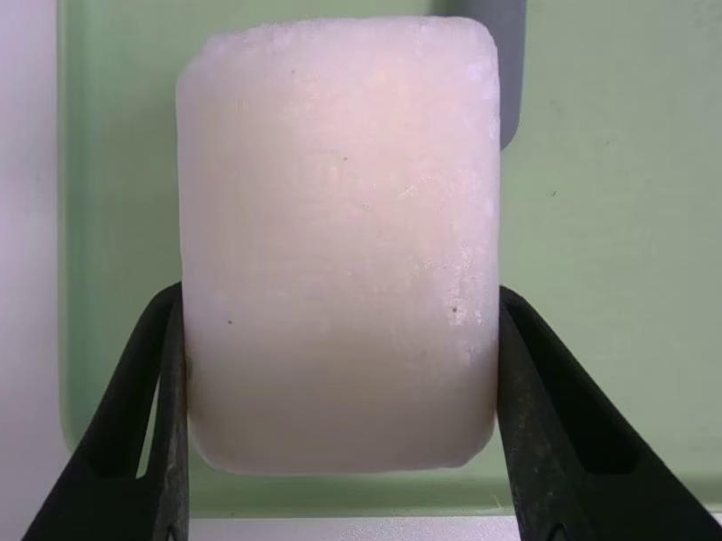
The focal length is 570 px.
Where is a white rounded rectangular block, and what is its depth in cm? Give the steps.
Location: (340, 109)
Endpoints: (182, 251), (497, 241)
Apparent size = √((497 − 182)² + (251 − 241)²) = 315 px
Actual size ≈ 5.5 cm
Distance from the camera = focal length × actual size / apparent size = 570 × 5.5 / 315 = 10.0 cm
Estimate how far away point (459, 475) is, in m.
0.186
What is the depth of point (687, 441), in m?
0.181
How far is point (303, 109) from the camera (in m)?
0.093
